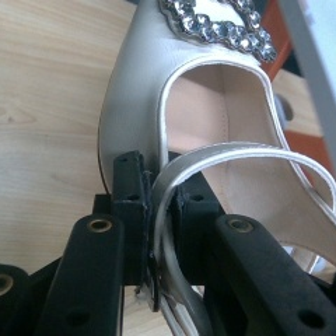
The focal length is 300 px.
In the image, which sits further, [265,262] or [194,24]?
[194,24]

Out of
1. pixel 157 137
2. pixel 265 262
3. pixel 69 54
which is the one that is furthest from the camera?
pixel 69 54

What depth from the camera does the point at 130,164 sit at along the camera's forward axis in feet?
0.331

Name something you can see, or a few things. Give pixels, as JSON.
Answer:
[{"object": "shoe", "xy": [219, 126]}]

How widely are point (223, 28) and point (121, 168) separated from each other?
10.5cm

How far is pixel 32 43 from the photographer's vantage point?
27.7 cm

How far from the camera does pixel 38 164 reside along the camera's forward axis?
0.787 ft

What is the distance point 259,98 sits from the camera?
17.0 cm

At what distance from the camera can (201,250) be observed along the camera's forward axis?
8.4cm

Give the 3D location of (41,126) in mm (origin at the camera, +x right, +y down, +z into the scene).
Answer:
(-111, -36, 253)

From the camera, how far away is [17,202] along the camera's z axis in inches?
8.64

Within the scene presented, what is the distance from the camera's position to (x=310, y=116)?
0.562 meters

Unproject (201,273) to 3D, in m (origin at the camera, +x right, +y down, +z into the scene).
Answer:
(0.009, 0.029, 0.086)

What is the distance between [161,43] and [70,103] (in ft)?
0.529

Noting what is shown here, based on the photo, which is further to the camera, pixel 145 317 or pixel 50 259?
pixel 145 317

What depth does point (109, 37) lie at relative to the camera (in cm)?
34.2
